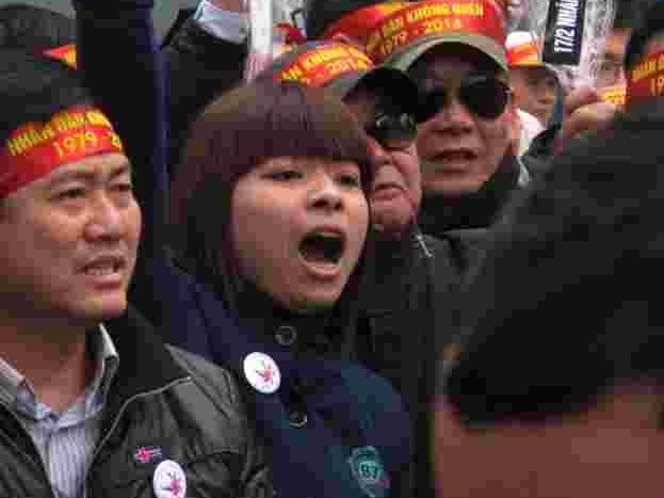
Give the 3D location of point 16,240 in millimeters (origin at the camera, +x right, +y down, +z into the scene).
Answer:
(-558, -15, 3025)

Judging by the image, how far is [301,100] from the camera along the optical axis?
3.58 m

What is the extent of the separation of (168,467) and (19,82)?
2.52 ft

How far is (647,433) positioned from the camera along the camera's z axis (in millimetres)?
855

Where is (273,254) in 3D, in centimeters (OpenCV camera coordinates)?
(-12, 1, 350)

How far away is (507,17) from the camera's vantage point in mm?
5275

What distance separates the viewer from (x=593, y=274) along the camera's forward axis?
866mm

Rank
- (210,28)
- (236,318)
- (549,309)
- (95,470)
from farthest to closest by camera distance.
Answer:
(210,28) → (236,318) → (95,470) → (549,309)

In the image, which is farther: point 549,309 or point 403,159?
point 403,159

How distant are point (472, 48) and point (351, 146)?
3.16ft

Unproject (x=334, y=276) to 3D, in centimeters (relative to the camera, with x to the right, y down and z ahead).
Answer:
(0, 6, 351)

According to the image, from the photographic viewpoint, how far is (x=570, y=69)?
438cm

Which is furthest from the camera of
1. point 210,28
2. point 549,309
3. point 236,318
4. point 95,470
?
point 210,28

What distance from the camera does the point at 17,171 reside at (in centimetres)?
304

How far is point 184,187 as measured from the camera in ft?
11.9

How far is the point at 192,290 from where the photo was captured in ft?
11.3

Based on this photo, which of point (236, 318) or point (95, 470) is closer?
point (95, 470)

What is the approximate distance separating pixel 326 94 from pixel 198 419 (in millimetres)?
947

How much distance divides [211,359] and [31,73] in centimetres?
67

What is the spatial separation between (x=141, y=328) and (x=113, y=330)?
82 mm

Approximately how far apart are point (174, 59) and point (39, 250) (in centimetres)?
144

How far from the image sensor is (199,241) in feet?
11.7

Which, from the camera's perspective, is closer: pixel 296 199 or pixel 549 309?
pixel 549 309
